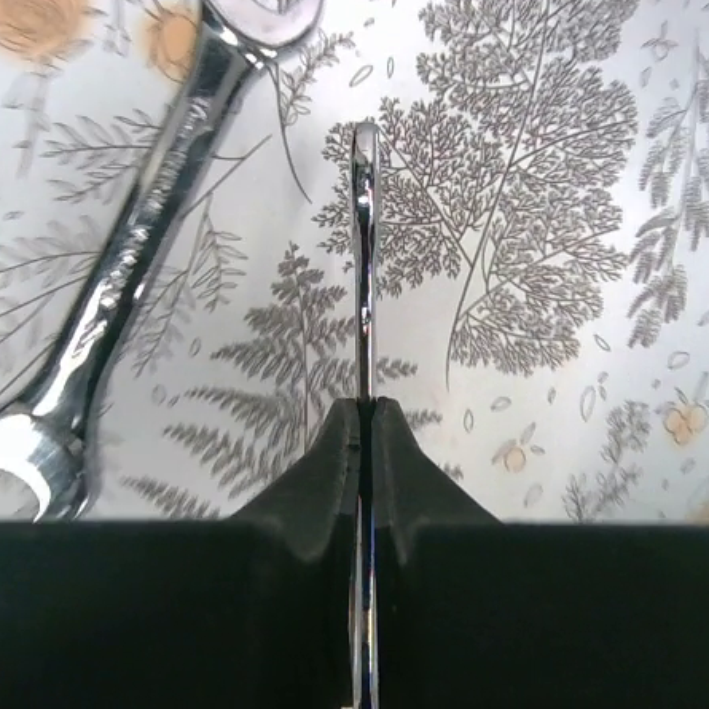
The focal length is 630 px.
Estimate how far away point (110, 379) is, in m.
0.174
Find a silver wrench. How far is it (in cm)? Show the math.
Location: (40, 438)
Edge pixels: (17, 477), (263, 7)
Size in pixels = sqrt((263 - 17)**2 + (477 - 7)**2) = 530 px
Physical size ~ 14.9 cm
Depth = focal length * physical size / size in pixels = 630 * 14.9 / 530 = 17.7 cm
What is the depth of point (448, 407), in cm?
19.9
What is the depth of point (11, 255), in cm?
16.7
